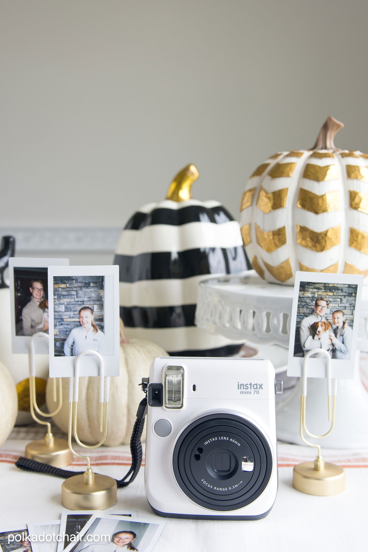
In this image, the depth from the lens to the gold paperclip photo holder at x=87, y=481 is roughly fifty-five centimetres.
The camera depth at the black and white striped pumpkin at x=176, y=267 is eighty-two centimetres.
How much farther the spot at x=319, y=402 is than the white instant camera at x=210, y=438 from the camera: sixteen centimetres.
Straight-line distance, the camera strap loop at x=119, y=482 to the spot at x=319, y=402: twenty-one centimetres.
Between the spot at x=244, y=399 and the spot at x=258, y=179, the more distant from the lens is the spot at x=258, y=179.
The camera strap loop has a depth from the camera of fifty-seven centimetres.
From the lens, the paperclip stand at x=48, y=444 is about sixty-three centimetres away.
